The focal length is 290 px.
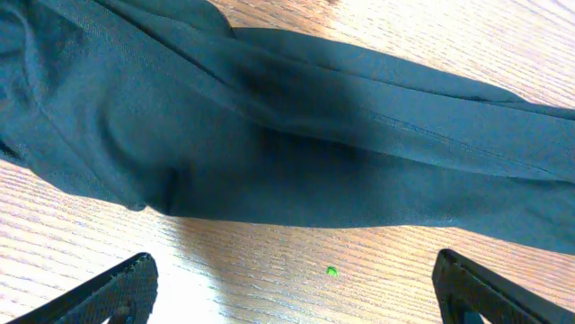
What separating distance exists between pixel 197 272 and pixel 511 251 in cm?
25.2

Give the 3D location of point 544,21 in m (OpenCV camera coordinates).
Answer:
(0.272, -0.151, 0.309)

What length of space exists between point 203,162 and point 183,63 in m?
0.07

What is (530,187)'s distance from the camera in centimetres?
25.0

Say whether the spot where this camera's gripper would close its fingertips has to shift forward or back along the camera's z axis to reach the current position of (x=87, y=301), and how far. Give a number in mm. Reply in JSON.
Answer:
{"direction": "back", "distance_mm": 32}

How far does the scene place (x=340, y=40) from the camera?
0.25 meters

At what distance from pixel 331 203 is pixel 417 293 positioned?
0.10m

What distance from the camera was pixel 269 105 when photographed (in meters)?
0.21

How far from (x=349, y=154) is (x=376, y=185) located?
3.2cm

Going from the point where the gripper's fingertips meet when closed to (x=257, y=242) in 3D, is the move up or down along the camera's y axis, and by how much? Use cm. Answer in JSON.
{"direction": "down", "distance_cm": 2.1}

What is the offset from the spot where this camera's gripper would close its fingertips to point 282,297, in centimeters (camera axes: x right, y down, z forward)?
(-0.4, 5.8, 10.2)

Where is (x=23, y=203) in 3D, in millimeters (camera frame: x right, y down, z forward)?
(-163, 25, 176)

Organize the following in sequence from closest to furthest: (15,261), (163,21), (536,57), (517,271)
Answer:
(15,261), (163,21), (517,271), (536,57)

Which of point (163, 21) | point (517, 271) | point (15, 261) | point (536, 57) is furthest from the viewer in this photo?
point (536, 57)

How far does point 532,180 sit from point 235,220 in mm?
254

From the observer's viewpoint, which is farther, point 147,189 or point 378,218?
point 378,218

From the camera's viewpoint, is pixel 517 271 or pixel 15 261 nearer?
pixel 15 261

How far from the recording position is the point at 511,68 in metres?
0.28

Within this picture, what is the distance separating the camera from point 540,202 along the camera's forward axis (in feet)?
0.82

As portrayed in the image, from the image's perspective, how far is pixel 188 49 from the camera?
204 millimetres

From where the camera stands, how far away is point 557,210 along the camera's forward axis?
0.25 metres

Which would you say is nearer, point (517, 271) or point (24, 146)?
point (24, 146)

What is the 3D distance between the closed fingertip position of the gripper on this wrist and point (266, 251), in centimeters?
11.0

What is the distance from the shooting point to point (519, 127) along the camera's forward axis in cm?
25.6

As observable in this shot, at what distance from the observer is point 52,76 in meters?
0.18

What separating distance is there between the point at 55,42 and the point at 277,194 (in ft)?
0.57

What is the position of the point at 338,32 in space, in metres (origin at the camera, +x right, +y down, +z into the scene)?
(0.041, -0.111, 0.249)
